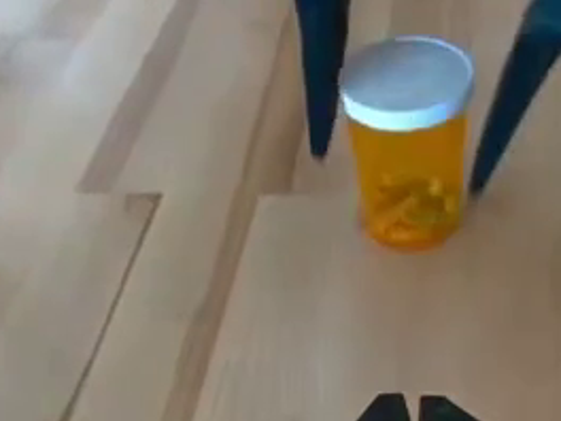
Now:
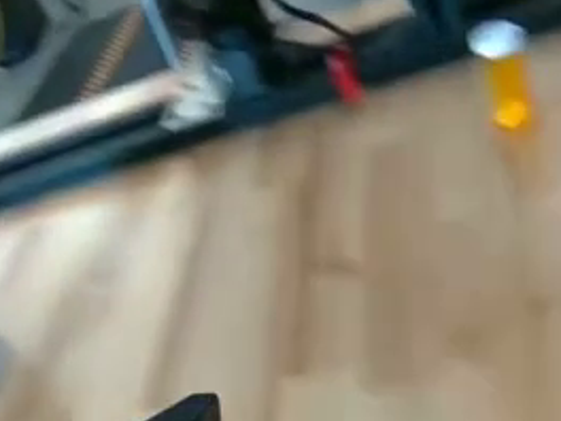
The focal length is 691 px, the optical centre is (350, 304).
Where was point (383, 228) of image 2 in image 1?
hidden
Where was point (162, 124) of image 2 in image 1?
out of view
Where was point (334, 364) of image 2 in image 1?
[328, 188]
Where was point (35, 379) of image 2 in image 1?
out of view
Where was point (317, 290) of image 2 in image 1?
hidden
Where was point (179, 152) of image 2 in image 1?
out of view
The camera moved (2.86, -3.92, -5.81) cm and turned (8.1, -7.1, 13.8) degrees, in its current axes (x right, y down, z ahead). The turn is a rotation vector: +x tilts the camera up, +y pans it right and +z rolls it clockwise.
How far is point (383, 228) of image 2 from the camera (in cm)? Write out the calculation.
Same point in image 1: hidden, so can't triangulate
Estimated depth ≈ 41.6 cm
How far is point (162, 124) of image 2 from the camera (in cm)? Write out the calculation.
Same point in image 1: out of view, so can't triangulate
Estimated depth ≈ 58.7 cm
